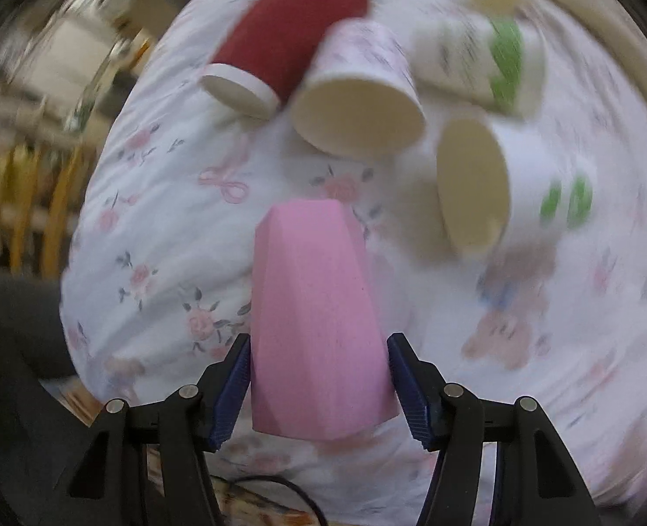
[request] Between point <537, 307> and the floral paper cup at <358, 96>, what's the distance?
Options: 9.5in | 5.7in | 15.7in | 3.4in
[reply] 5.7in
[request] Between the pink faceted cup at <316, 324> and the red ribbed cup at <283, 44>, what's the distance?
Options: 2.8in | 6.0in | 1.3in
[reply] 6.0in
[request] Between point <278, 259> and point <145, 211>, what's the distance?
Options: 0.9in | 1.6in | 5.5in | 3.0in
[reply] 5.5in
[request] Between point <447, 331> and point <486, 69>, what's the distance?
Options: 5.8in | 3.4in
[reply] 5.8in
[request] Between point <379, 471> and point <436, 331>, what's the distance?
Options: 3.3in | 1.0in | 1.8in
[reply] 3.3in
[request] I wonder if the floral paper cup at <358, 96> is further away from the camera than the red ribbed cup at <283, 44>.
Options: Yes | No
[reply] No
